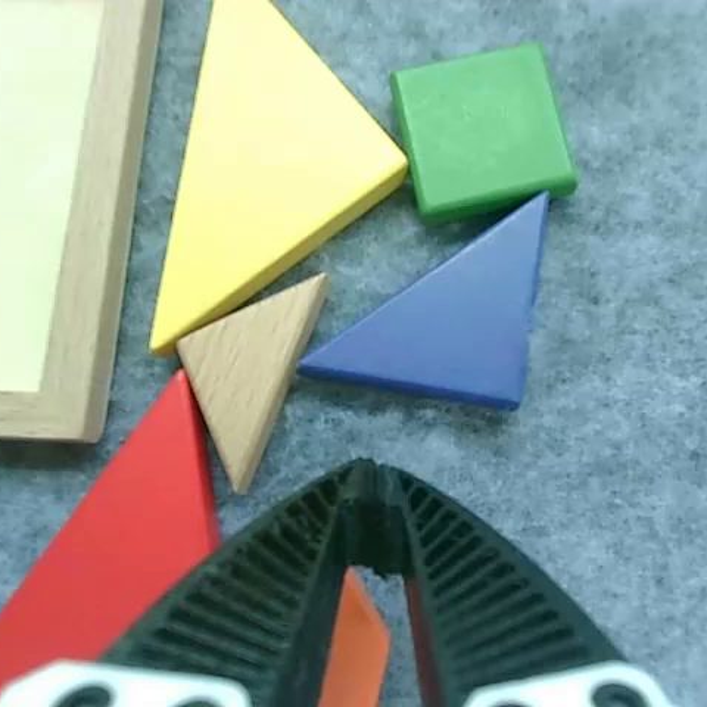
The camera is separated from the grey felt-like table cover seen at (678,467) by 0.141 m.
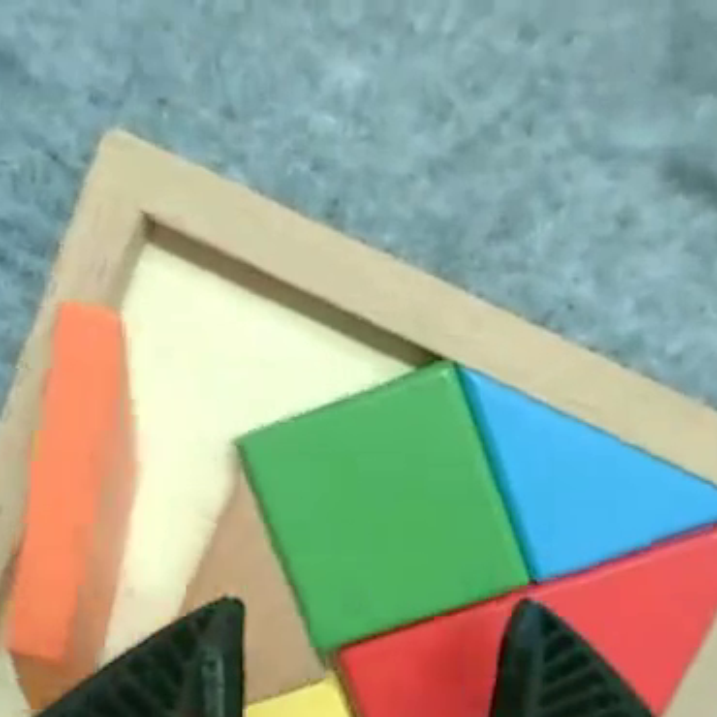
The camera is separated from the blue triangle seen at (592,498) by 0.130 m.
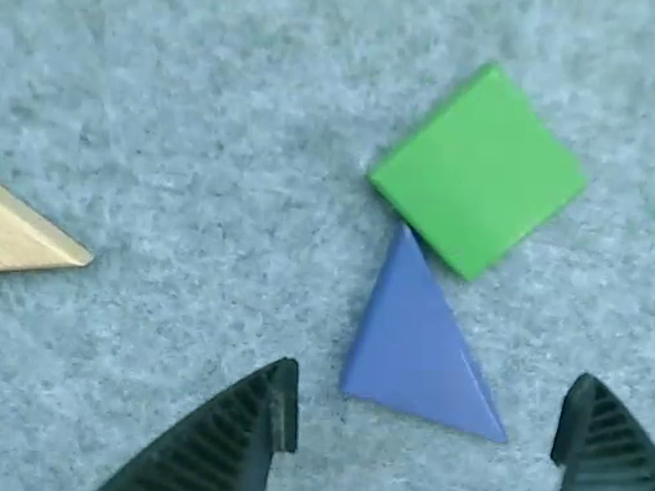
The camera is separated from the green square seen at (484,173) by 0.127 m.
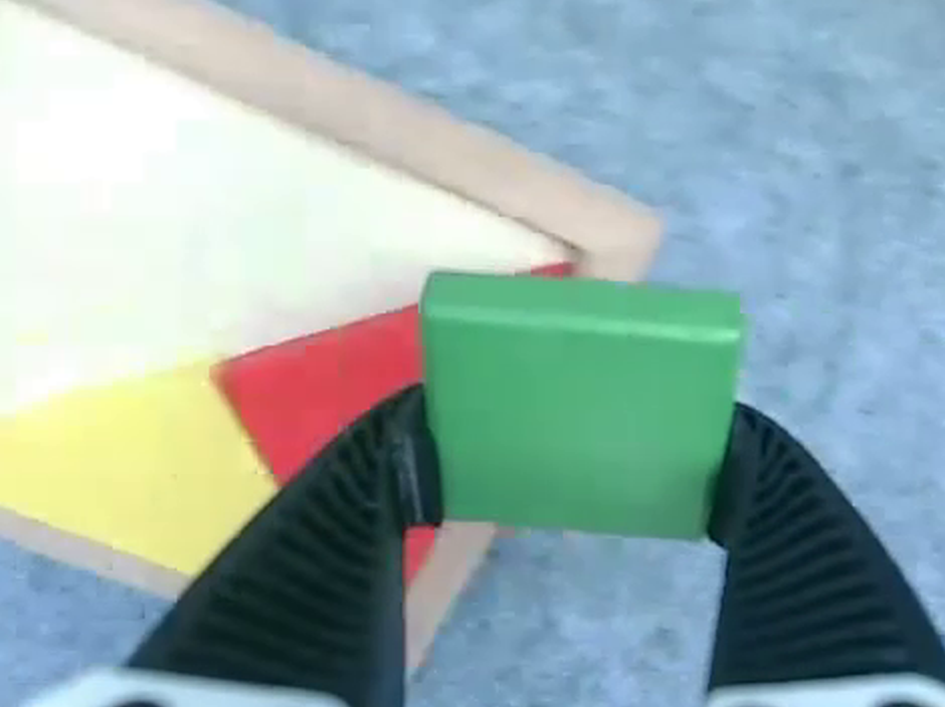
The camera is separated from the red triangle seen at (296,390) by 0.164 m.
